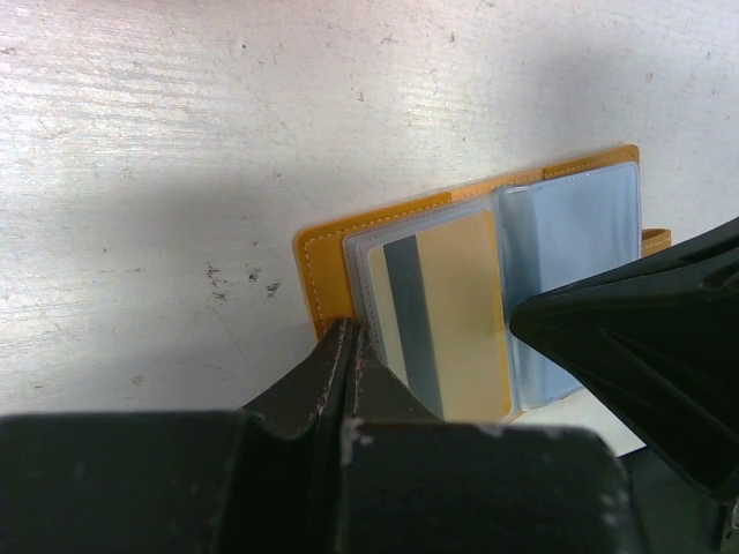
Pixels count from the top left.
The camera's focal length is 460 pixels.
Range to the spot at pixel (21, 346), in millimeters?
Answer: 115
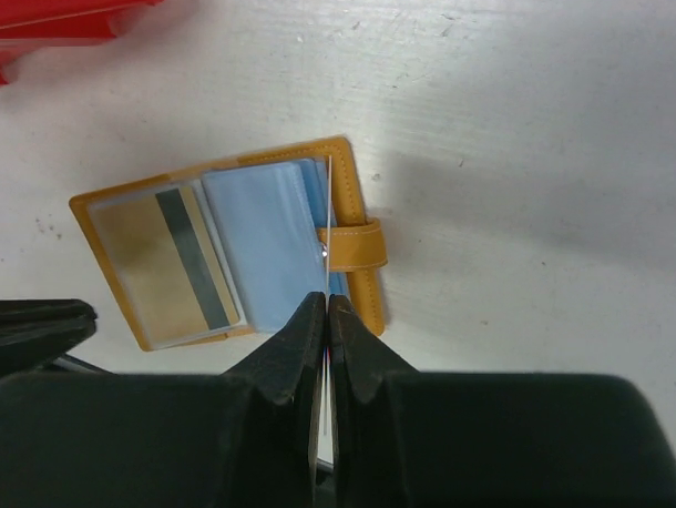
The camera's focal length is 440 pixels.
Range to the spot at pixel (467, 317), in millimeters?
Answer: 217
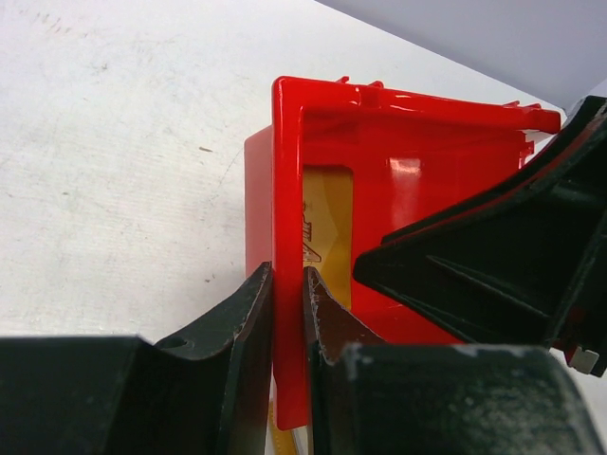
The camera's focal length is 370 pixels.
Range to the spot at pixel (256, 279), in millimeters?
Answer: 125
